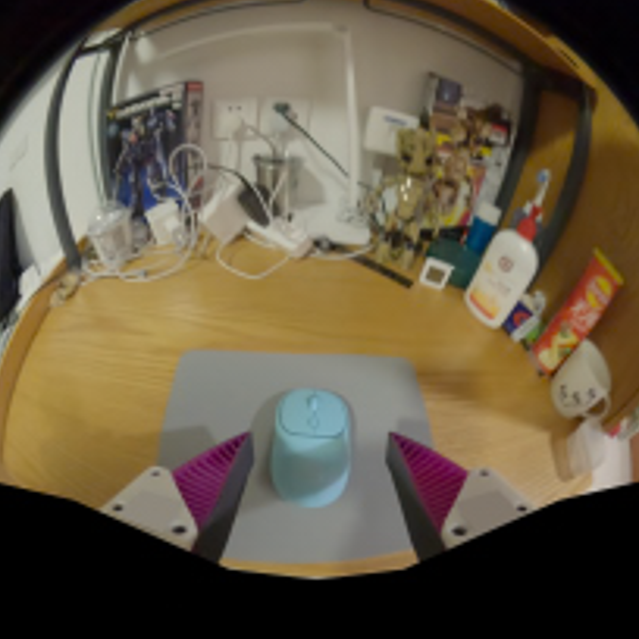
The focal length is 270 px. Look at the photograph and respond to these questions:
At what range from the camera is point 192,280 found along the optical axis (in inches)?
14.55

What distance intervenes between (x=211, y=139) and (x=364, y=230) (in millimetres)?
357

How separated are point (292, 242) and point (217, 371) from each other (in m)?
0.226

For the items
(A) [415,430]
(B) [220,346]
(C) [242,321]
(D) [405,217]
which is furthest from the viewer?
(D) [405,217]

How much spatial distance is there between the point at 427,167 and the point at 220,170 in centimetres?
39.7

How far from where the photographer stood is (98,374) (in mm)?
242

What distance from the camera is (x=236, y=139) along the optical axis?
0.425 metres

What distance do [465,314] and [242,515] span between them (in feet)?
1.297

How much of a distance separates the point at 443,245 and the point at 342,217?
7.73 inches

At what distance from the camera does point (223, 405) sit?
245 millimetres

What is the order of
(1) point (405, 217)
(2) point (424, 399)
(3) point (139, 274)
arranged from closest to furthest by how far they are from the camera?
(2) point (424, 399)
(3) point (139, 274)
(1) point (405, 217)

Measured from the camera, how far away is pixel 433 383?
0.956 feet

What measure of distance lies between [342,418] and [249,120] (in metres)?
0.513

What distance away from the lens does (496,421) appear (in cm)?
26.0

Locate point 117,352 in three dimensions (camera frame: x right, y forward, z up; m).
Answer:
(-0.249, 0.268, -0.038)

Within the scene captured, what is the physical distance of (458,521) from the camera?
0.204ft

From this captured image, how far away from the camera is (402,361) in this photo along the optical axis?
308 mm

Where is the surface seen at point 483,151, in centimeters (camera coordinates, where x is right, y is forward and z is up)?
(31.1, 37.0, 32.2)

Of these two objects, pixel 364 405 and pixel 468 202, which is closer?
pixel 364 405

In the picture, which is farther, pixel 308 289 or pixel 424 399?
pixel 308 289

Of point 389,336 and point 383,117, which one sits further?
point 383,117

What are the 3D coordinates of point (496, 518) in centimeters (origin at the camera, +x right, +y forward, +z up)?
(6.0, 5.7, -6.6)

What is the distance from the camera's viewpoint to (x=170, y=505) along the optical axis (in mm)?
69
